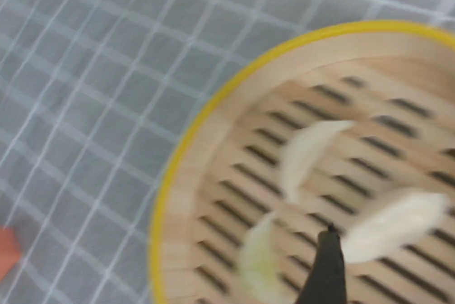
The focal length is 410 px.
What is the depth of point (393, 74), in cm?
25.6
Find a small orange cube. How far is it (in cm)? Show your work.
Pixel: (2, 248)
Endpoints: (3, 228), (3, 277)
Size in pixels = 277 - 228 = 49 px
Real size ≈ 4.7 cm
Depth = focal length * real size / size in pixels = 410 * 4.7 / 49 = 39.3 cm
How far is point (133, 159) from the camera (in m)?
0.363
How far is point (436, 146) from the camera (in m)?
0.243
